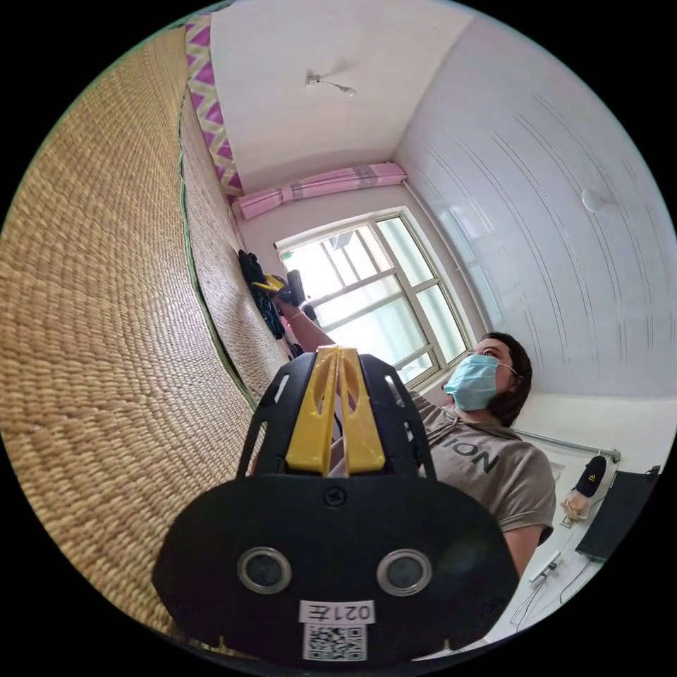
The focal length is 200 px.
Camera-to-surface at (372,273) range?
The surface at (372,273) sits about 2.70 m away.
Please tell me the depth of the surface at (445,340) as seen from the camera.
Approximately 2.86 m.
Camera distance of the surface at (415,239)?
Maybe 2.84 m.
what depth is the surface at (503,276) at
Around 2.03 m.
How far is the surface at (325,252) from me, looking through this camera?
Roughly 2.57 m.
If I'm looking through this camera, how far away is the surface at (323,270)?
The surface at (323,270) sits about 2.54 m away.
